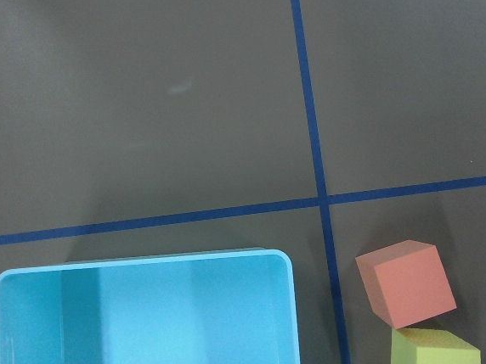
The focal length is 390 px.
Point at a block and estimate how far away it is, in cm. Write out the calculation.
Position in the image: (406, 285)
Opposite edges: (368, 296), (444, 270)
Apparent size = √((444 - 368)² + (296 - 270)²) = 80 px
Real size ≈ 7.8 cm
Distance = focal length × real size / apparent size = 390 × 7.8 / 80 = 38.0 cm
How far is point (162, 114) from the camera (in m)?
0.435
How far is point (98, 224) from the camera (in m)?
0.423
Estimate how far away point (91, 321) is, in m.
0.409
